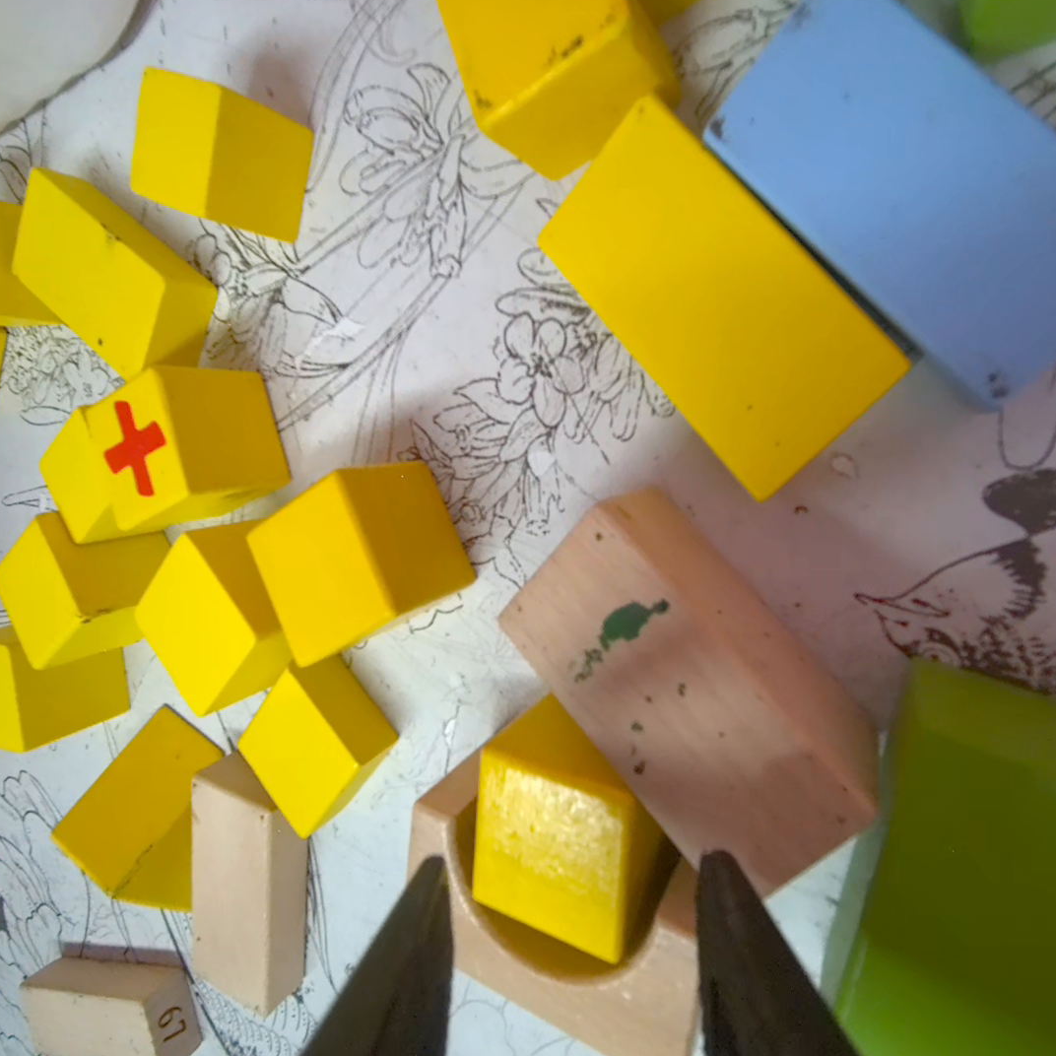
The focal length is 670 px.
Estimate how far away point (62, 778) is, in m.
0.24
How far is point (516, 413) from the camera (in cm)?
14.4
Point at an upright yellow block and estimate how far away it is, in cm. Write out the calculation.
Location: (556, 827)
Edge pixels: (480, 783), (659, 865)
Span in the image = sqrt((659 - 480)^2 + (865 - 783)^2) = 197 px
True span: about 3.5 cm
Distance = focal length * true span / span in the image = 670 * 3.5 / 197 = 11.9 cm
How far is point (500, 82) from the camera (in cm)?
10.6
